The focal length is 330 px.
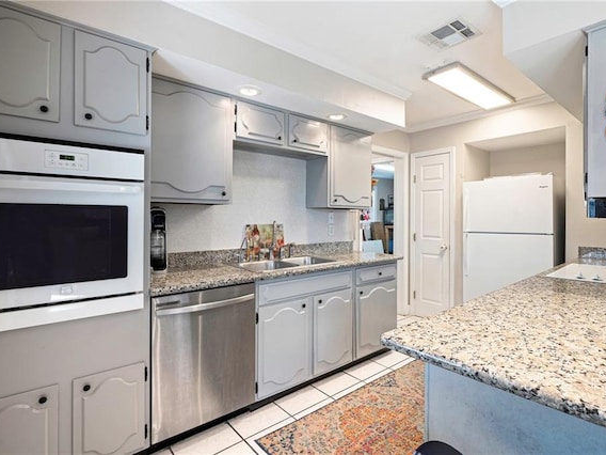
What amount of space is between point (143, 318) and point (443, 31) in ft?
8.06

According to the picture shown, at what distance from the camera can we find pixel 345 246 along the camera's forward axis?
139 inches

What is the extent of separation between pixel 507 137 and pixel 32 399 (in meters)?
4.35

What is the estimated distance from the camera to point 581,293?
1498 millimetres

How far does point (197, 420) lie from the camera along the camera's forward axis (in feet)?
6.15

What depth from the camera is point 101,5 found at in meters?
1.56

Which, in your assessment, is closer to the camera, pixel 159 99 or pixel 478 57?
pixel 159 99

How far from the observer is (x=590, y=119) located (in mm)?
1454

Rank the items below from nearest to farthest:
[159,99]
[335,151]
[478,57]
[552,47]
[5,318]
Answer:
[5,318]
[552,47]
[159,99]
[478,57]
[335,151]

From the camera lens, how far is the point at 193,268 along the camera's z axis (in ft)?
7.79

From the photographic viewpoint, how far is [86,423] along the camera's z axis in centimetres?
153

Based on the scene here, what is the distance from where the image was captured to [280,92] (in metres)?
2.23

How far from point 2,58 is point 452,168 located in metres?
3.95

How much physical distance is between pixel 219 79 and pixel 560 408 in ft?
7.08

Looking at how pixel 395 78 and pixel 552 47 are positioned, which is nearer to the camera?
pixel 552 47

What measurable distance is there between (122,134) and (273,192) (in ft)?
4.83

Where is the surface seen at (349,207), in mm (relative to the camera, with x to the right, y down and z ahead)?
(447, -189, 3138)

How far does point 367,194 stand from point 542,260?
1.75 metres

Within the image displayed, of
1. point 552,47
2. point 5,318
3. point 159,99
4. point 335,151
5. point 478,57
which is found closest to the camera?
point 5,318

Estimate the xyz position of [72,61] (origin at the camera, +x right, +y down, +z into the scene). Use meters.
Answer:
(-1.04, -0.75, 1.50)

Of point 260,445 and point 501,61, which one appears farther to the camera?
point 501,61

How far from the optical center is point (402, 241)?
4333 mm

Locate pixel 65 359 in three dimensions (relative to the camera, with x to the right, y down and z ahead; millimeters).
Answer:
(-1048, 583, 1472)
